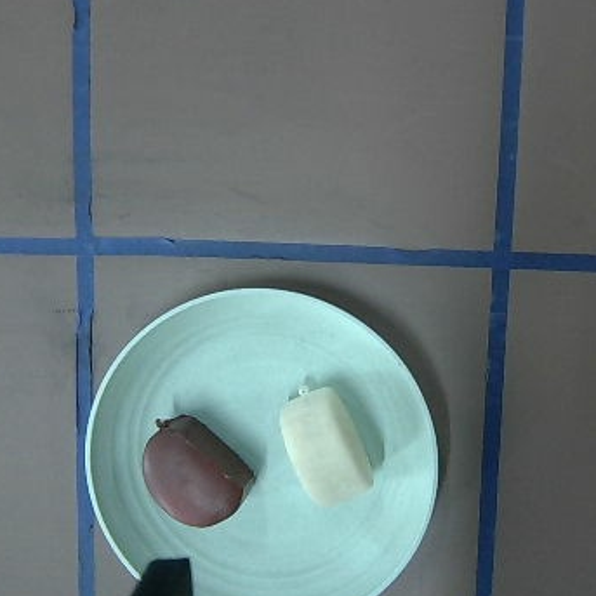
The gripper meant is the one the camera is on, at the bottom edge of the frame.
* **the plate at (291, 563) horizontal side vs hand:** Left
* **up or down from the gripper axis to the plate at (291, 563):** Down
